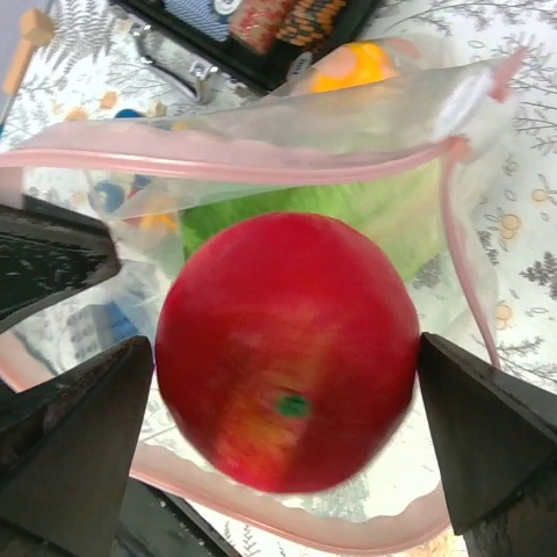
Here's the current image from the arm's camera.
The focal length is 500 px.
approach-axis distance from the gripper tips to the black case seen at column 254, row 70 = 30.6 cm.
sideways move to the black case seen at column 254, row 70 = Left 2.4 cm.
